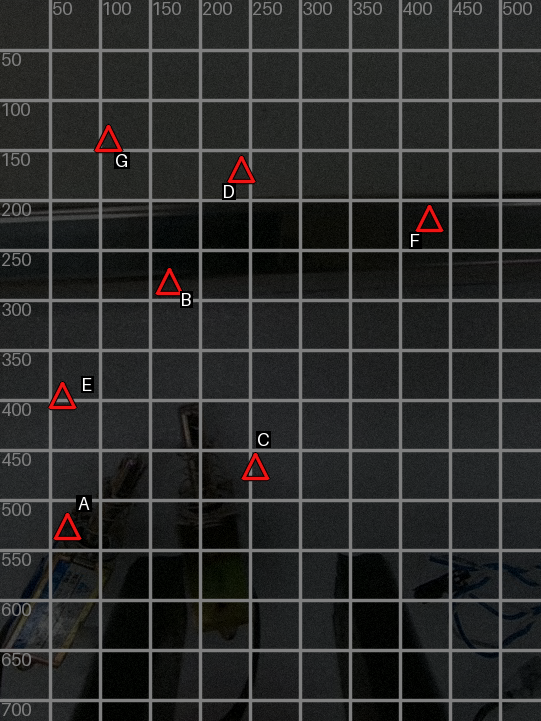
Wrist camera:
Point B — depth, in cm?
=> 8.1
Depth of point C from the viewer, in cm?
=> 11.6
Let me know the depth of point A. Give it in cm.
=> 10.7
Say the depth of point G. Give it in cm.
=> 9.4
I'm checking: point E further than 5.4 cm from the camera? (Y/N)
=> Y
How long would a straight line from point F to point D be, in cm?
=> 4.2
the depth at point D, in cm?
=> 9.9
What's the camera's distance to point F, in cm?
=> 8.0
